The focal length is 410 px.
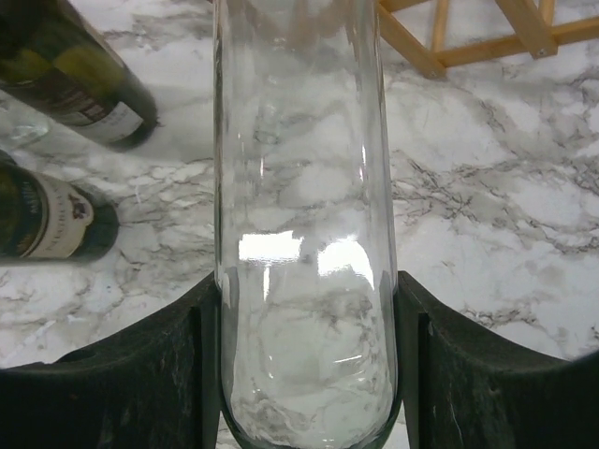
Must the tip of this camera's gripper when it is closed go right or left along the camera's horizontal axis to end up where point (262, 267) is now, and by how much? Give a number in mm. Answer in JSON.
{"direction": "left", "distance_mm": 18}

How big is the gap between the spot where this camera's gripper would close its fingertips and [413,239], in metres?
0.285

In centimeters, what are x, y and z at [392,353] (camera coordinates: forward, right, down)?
(13.2, 3.1, 4.3)

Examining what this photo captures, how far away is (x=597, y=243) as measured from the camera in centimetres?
40.8

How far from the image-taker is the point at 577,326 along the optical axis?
1.313 feet

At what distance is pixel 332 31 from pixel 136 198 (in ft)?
1.059

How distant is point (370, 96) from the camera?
15.3 cm

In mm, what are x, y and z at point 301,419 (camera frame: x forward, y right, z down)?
(126, 1, 61)

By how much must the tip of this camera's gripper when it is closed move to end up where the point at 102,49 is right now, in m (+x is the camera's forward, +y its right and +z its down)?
(0.157, -0.149, -0.148)

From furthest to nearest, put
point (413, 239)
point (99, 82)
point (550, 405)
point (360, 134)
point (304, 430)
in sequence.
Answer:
1. point (413, 239)
2. point (99, 82)
3. point (360, 134)
4. point (304, 430)
5. point (550, 405)

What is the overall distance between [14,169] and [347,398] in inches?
10.81

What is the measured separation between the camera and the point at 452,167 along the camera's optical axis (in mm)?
417

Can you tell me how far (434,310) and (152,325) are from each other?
6.8 cm

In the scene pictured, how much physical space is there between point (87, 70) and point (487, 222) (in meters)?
0.379

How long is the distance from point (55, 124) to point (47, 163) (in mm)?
40

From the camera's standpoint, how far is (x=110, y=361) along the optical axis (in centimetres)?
7.2

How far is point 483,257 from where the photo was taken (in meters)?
0.408

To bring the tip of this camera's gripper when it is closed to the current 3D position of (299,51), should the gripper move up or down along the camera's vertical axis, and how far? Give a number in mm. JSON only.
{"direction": "up", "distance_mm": 83}

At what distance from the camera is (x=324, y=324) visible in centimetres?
13.2

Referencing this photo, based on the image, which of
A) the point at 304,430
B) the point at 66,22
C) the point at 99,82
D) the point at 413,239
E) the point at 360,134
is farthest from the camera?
the point at 413,239

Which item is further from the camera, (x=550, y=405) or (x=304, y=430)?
(x=304, y=430)

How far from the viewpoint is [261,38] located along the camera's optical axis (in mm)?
150

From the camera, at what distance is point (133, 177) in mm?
421

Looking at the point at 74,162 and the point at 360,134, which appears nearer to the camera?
the point at 360,134

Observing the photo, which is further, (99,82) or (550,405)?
(99,82)

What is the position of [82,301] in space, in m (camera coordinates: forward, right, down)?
(0.410, -0.210, 0.075)

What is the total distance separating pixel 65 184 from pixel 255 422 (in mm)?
293
